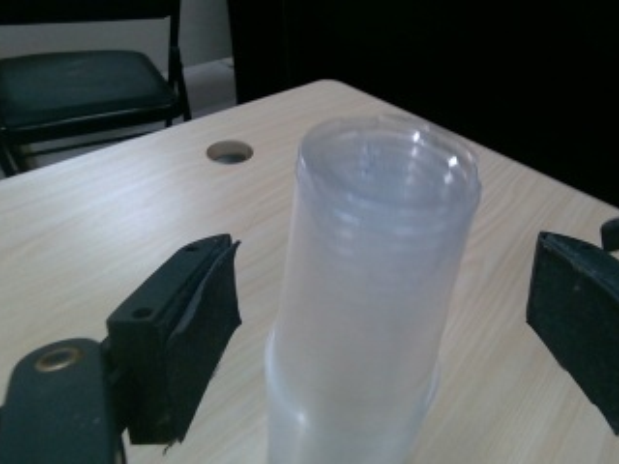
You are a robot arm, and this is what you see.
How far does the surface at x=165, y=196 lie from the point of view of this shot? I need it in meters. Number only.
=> 0.396
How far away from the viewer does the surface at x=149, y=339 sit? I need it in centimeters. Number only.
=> 6.7
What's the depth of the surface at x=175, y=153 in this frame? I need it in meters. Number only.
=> 0.451
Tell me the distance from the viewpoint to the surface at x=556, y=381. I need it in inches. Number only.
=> 10.7
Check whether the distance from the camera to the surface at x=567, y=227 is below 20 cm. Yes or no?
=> no
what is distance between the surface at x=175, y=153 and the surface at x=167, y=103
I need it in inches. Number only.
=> 27.7
